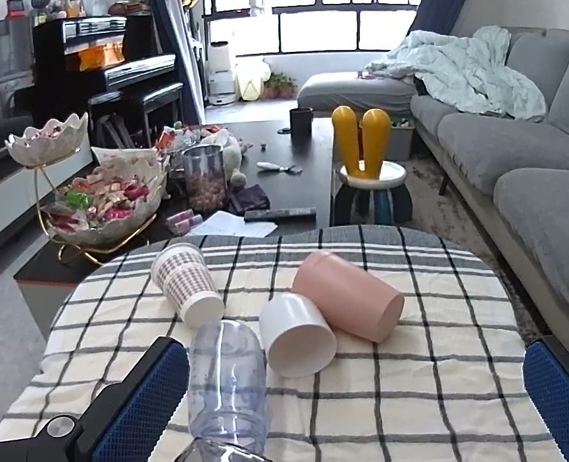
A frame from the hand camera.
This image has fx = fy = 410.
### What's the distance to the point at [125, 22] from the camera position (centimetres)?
295.3 centimetres.

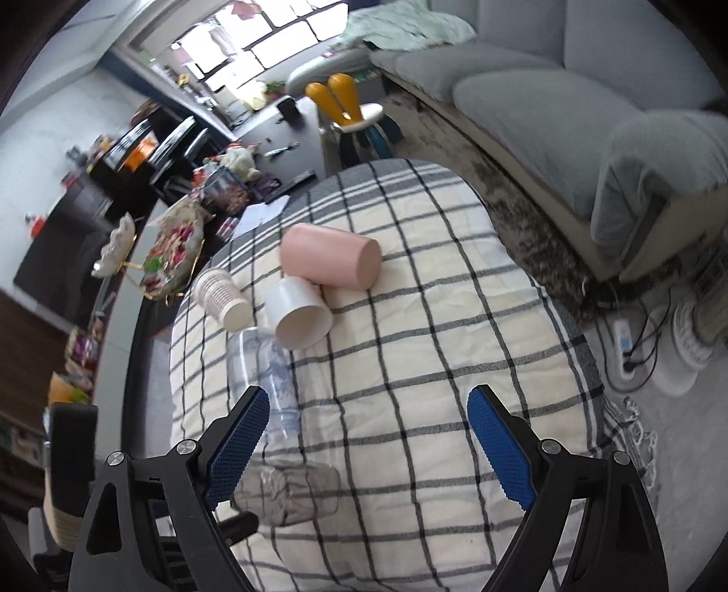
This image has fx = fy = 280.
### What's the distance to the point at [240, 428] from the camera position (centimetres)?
8.3 centimetres.

